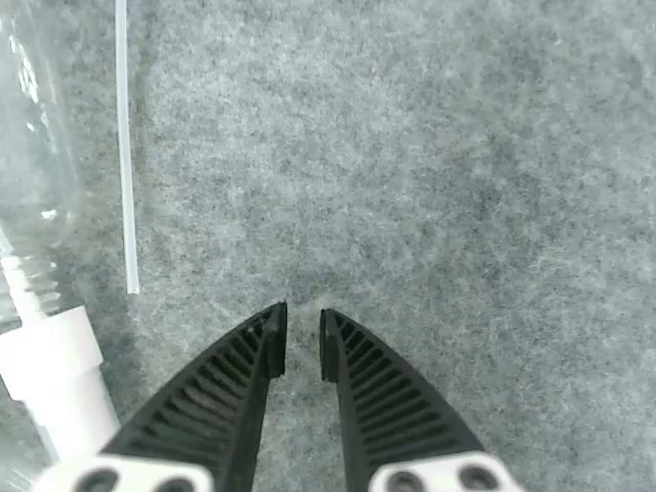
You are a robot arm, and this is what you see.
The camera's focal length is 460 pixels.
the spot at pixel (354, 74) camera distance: 6 in
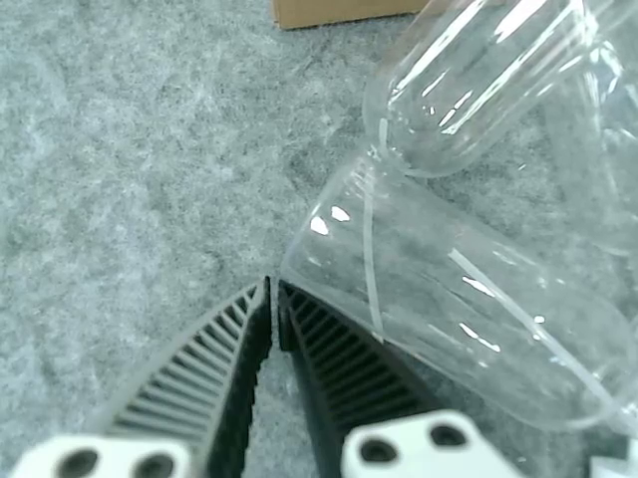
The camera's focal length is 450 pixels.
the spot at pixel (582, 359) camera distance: 5 in
